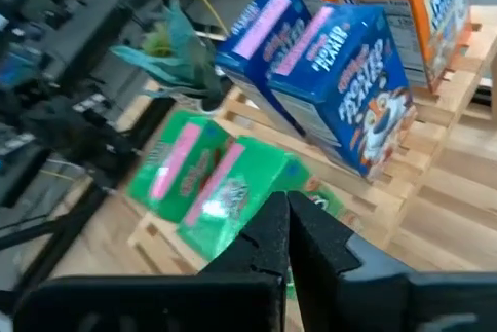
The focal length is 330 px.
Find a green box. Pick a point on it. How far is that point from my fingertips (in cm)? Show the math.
Where the fingertips would meet: pixel (289, 204), depth ≈ 10.9 cm
Green box: pixel (188, 150), depth ≈ 22.2 cm
Forward = object depth - fingertip depth = 22.2 - 10.9 = 11.3 cm
Right of the fingertips ≈ -5.7 cm
Down from the fingertips ≈ -1.6 cm
Distance = √(forward² + right² + down²) = √(11.3² + (-5.7)² + (-1.6)²) = 12.8 cm
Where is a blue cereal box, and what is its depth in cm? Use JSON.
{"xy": [339, 85], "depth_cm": 19.4}
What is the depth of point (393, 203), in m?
0.256
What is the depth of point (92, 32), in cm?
101.8
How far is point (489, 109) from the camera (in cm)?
41.4
